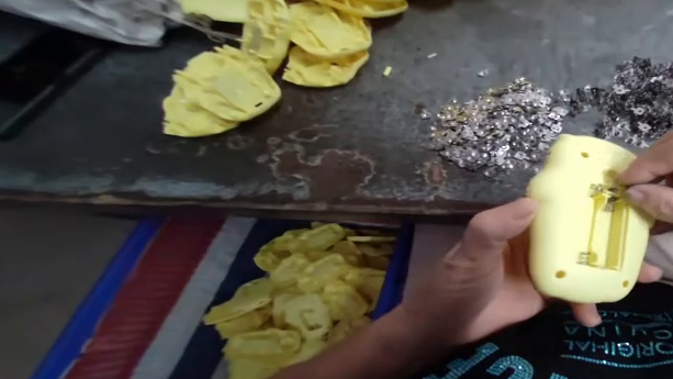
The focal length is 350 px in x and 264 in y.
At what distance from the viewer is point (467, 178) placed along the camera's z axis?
1.074ft

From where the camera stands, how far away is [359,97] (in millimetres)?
436

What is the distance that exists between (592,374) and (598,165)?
5.28 inches

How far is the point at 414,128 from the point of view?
38.3 centimetres

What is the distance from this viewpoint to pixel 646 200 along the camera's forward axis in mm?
128

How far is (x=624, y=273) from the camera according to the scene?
0.432 feet

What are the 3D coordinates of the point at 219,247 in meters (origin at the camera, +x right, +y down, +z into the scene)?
(-0.219, 0.169, 1.091)

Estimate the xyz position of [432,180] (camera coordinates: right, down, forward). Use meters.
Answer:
(0.065, -0.013, 0.348)

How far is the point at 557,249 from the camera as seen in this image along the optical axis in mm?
143

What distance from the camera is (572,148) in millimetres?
161

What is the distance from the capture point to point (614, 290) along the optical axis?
0.132 meters

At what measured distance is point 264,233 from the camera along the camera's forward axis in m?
1.105

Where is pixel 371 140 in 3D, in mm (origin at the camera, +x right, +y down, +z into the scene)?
(22, -62, 405)
